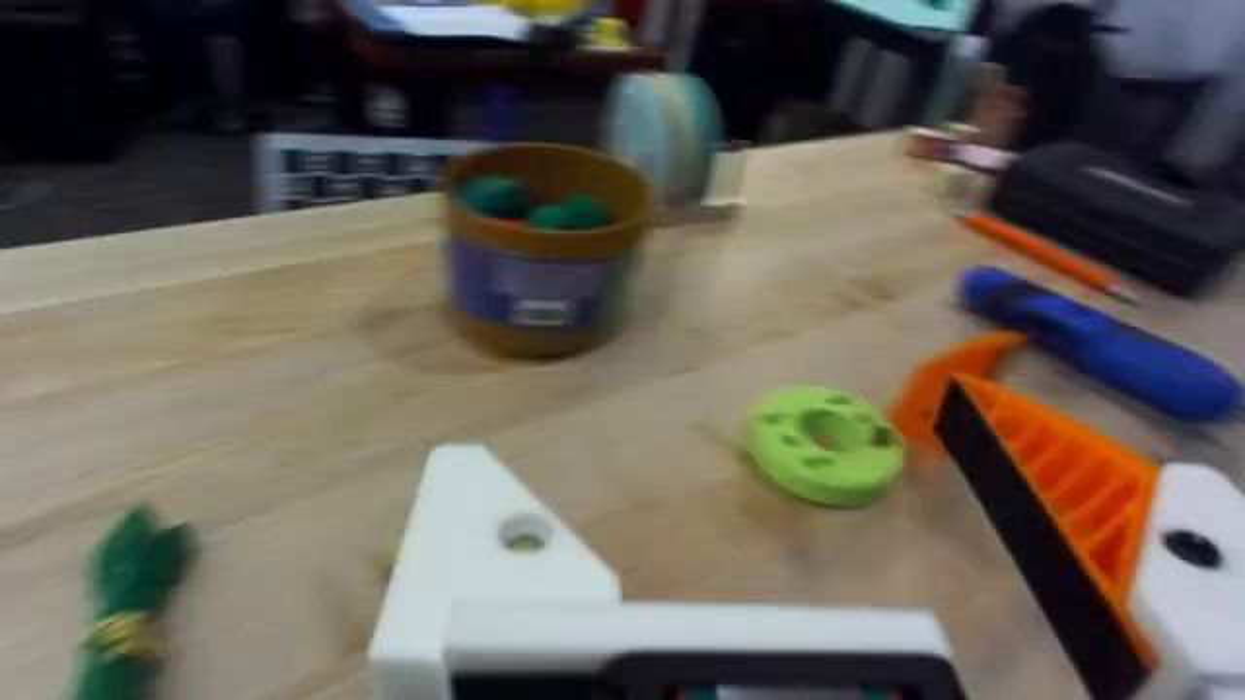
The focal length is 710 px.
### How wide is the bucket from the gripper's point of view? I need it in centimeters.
around 11.8 cm

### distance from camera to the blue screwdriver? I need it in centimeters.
around 50.6 cm

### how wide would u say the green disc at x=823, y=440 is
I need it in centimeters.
around 8.6 cm

